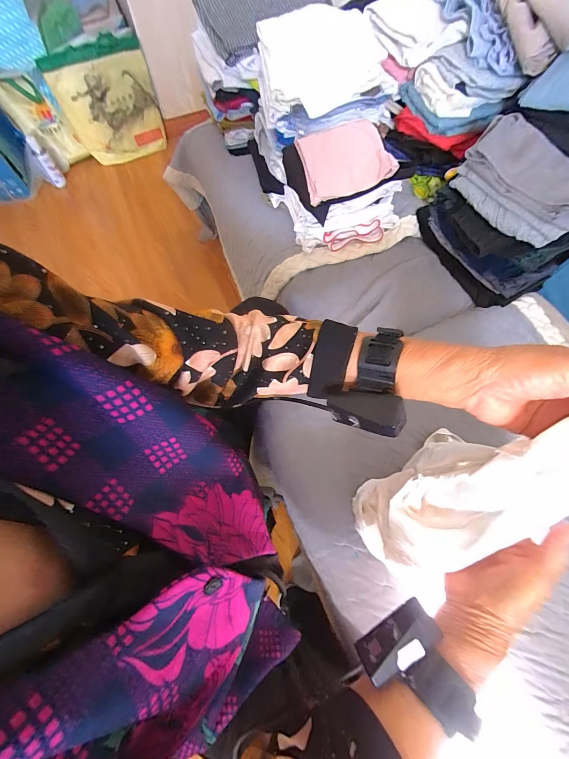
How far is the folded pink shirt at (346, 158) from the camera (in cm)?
61.0
